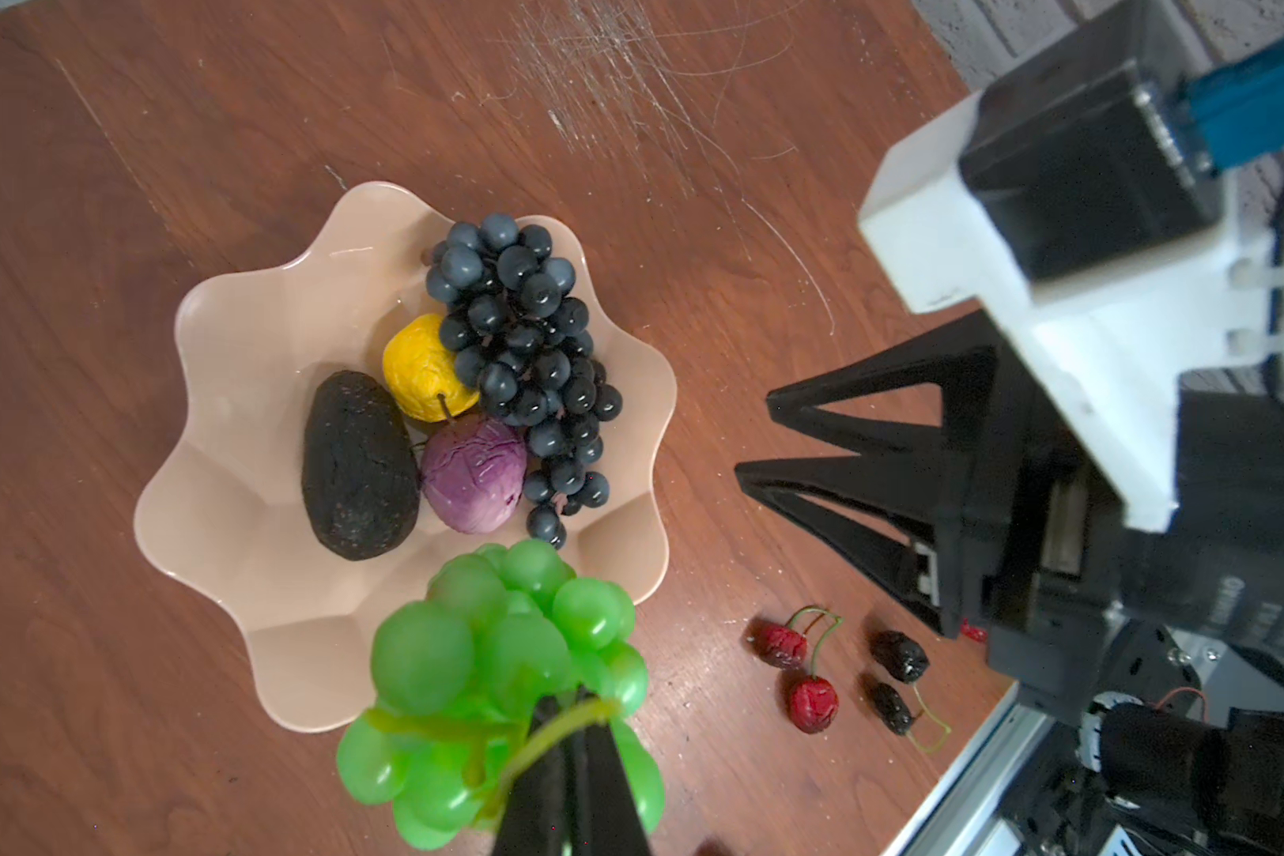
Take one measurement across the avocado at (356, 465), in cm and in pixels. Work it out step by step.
Actual size ≈ 5.3 cm
Endpoints: (303, 465), (417, 465)
Size in pixels = 417 - 303 = 114 px
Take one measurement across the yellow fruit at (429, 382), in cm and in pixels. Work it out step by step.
Actual size ≈ 4.8 cm
Endpoints: (404, 329), (446, 418)
Size in pixels = √((446 - 404)² + (418 - 329)²) = 98 px
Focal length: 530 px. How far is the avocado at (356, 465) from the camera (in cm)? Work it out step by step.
Depth = focal length · actual size / size in pixels = 530 · 5.3 / 114 = 24.6 cm
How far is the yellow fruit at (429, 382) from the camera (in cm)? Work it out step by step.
Depth = focal length · actual size / size in pixels = 530 · 4.8 / 98 = 26.0 cm
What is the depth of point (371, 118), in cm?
34.5
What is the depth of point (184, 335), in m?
0.245
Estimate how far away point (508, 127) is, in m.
0.367
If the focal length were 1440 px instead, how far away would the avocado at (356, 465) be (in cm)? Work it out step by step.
Depth = focal length · actual size / size in pixels = 1440 · 5.3 / 114 = 66.9 cm
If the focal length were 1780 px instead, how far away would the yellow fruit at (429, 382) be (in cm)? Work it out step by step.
Depth = focal length · actual size / size in pixels = 1780 · 4.8 / 98 = 87.2 cm
